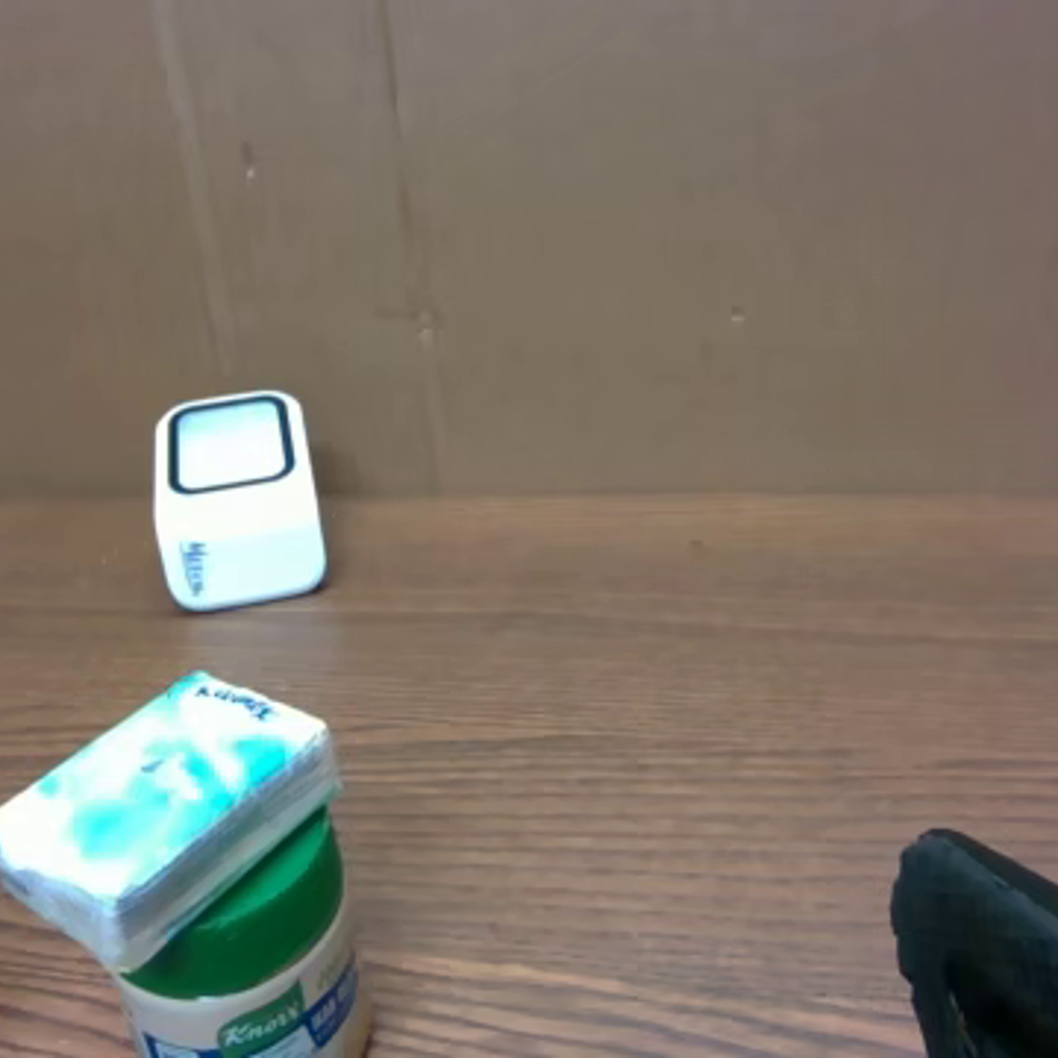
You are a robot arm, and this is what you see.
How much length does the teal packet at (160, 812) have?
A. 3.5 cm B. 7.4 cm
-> B
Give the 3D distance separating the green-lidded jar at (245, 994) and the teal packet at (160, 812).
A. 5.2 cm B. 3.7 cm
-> A
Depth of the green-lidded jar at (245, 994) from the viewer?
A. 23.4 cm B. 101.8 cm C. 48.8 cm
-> A
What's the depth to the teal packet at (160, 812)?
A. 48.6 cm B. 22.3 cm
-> B
